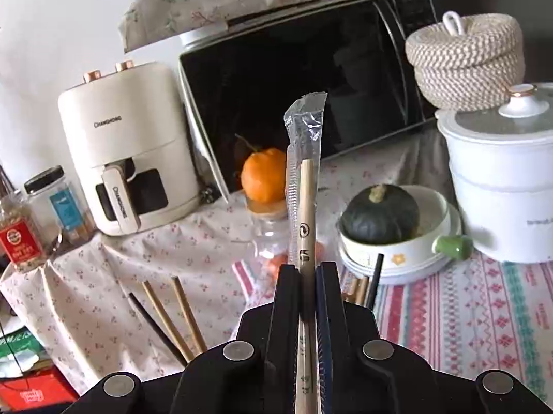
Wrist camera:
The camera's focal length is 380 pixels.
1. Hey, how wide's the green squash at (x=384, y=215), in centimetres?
Around 10.3 cm across.
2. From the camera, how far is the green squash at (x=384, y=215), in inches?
18.5 in or so.
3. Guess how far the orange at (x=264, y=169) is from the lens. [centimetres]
Estimated at 50.4 cm.
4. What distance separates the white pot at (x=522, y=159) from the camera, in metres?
Roughly 0.359 m.
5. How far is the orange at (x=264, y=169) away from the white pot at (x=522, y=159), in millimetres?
About 322 mm, straight-line.
